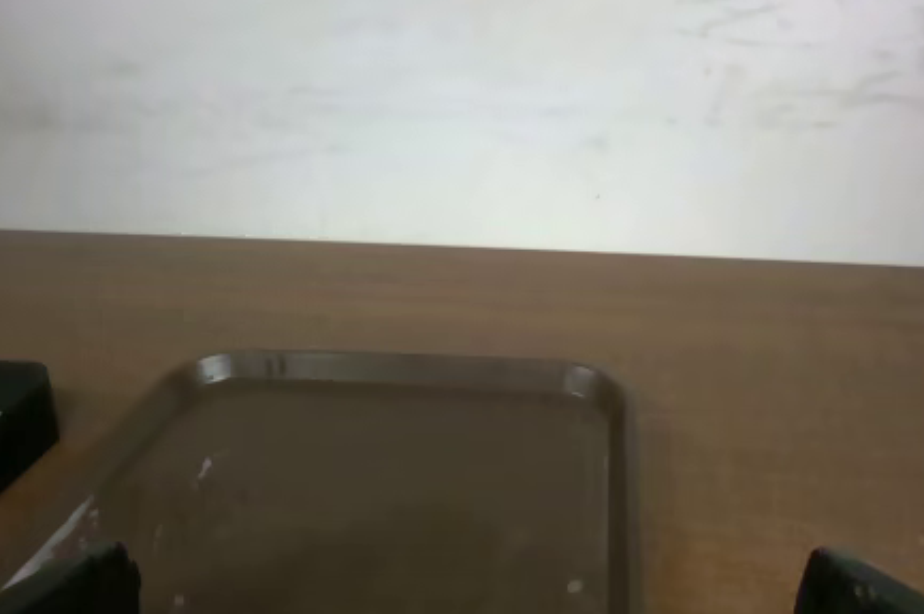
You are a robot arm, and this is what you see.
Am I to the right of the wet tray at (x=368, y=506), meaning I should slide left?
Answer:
yes
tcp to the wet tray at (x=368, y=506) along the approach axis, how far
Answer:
21.3 cm
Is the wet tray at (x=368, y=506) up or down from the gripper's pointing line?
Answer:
down
